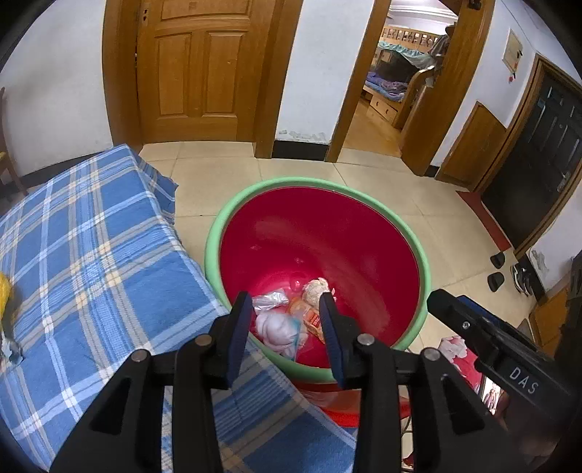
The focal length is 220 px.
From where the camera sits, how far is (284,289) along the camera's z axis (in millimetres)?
435

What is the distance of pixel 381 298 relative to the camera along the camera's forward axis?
0.977ft

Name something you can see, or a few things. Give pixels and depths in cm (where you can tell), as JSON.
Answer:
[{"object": "crumpled ball", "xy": [318, 287]}, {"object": "orange wrapper", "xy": [309, 317], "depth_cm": 40.1}, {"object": "clear plastic bag", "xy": [271, 300]}, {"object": "white wad", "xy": [276, 327]}, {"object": "blue plaid table", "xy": [91, 254]}]

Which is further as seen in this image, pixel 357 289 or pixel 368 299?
pixel 357 289

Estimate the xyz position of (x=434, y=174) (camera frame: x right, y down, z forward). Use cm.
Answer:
(132.1, -60.6, 164.8)

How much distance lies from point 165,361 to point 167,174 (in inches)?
48.41

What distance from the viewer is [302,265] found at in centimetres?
43.1

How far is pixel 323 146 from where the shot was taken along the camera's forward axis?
1291mm

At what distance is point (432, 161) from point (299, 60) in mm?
1381

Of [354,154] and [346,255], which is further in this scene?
[354,154]

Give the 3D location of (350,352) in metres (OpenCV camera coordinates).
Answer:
(0.023, 0.041, 0.073)

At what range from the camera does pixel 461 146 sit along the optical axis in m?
1.374

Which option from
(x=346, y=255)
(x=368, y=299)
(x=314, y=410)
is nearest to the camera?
(x=314, y=410)

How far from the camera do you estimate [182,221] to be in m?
0.880

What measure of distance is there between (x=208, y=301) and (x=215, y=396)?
6.7cm

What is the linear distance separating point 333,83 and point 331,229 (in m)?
1.052

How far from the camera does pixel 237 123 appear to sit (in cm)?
125.9

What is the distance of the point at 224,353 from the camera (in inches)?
2.82
